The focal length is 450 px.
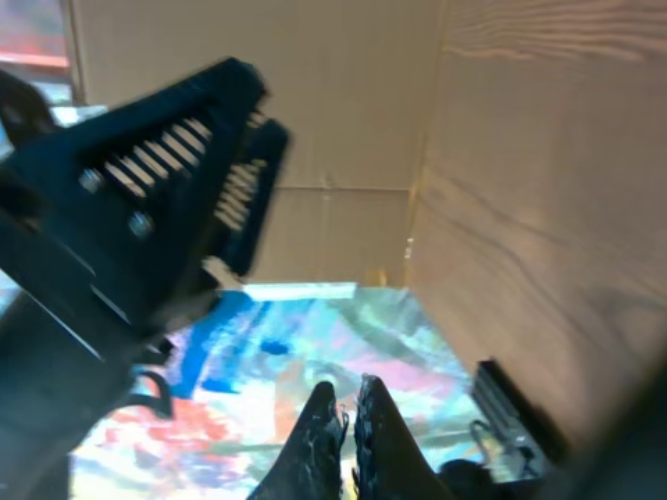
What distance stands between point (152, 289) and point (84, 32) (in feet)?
2.392

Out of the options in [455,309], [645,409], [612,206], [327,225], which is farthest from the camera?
[327,225]

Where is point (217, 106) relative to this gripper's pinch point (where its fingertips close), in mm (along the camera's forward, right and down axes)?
(57, -40, -83)

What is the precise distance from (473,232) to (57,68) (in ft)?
2.286

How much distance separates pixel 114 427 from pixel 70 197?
1073mm

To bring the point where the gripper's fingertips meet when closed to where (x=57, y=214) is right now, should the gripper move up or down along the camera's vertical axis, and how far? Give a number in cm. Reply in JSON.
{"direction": "up", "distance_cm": 4.5}

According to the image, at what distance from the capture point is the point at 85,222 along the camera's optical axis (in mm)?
137

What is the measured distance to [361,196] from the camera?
875 mm

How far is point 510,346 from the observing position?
1.882ft

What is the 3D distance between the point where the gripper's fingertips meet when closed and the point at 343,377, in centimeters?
100.9

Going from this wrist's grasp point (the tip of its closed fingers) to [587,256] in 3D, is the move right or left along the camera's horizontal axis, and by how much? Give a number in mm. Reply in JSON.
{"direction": "right", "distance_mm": 252}

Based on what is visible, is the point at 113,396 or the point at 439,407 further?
the point at 439,407

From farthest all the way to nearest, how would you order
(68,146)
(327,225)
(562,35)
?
(327,225), (562,35), (68,146)

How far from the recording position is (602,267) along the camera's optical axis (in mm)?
423

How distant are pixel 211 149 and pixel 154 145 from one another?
0.024 meters

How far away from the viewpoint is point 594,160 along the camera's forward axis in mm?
433

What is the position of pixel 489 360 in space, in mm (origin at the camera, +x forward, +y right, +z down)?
(616, 215, 152)

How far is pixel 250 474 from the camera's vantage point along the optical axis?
1.157 meters

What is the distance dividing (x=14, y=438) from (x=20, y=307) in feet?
0.161

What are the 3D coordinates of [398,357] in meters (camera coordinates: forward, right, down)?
(1.071, 0.154, 0.256)

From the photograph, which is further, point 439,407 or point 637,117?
point 439,407

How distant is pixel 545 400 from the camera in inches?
19.91

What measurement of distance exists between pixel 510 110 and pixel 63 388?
570 millimetres

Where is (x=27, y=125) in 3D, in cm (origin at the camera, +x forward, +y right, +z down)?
(19.0, -12.9, -5.3)

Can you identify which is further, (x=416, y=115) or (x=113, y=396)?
(x=416, y=115)

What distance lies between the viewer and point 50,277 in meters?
0.143

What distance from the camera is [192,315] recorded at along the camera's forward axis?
0.180m
